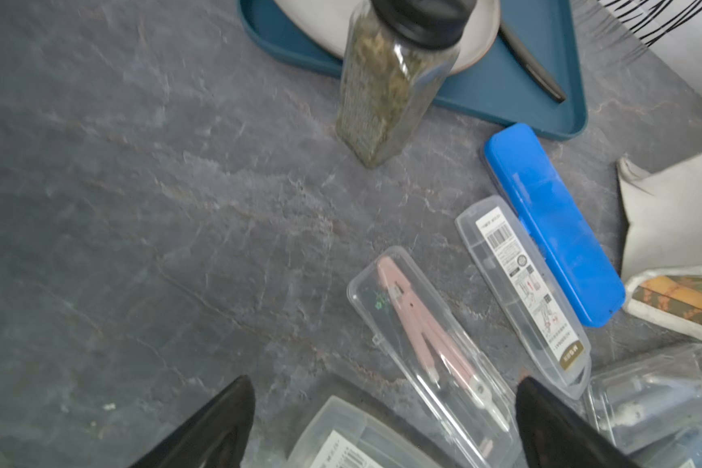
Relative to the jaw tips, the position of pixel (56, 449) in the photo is lower.
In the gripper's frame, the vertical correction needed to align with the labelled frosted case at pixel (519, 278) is 2.5 centimeters down.
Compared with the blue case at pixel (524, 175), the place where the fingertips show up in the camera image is lower.
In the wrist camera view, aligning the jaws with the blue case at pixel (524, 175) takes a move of 11.0 centimeters to the right and 2.8 centimeters up.
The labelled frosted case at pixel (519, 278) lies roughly 13.4 centimeters from the fingertips.
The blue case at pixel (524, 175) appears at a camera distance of 21.6 centimeters.
